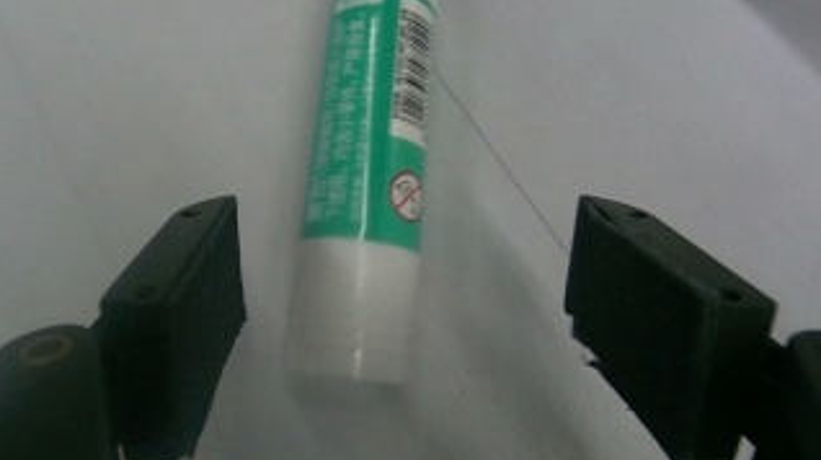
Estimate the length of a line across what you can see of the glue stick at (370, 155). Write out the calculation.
Physical span ≈ 2.3 cm
Endpoints: (312, 148), (425, 162)
Span in pixels = √((425 − 312)² + (162 − 148)²) = 114 px
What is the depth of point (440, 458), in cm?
11.7
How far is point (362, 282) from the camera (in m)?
0.10
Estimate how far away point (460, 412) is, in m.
0.12
